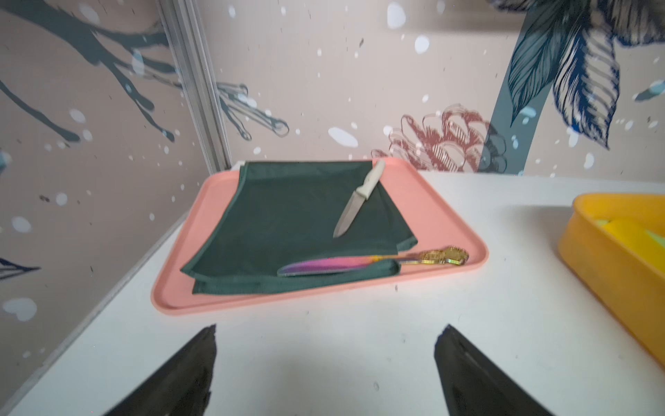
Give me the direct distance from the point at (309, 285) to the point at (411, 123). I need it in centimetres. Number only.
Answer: 36.8
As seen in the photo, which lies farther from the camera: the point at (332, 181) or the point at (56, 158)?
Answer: point at (332, 181)
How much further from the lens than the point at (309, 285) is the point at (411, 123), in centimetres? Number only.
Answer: 21.7
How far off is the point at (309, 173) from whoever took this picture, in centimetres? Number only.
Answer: 43.5
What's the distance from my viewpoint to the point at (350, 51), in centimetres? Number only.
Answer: 41.5
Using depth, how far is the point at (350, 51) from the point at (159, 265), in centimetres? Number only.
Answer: 42.7
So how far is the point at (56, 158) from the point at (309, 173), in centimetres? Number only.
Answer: 31.5
